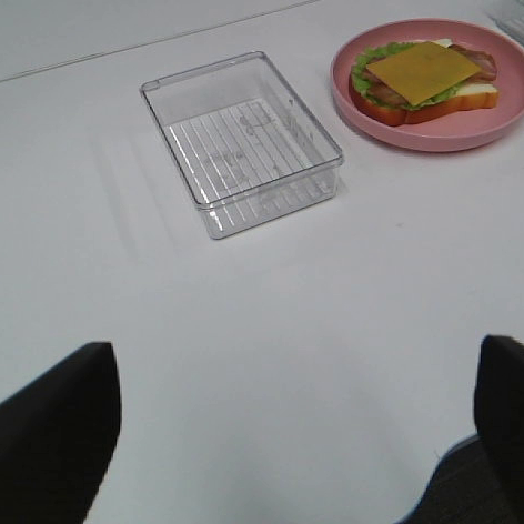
Prompt: Is the claim 'the plate at 461,130 is not on the right side of the photo' correct?
Response: no

Prompt: Would panning the wrist camera slightly right bring the sandwich at 412,82 nearer the image centre?
Response: yes

Prompt: If I pad the canvas so the plate at 461,130 ends up centred, which side needs no padding, right or left?
Response: left

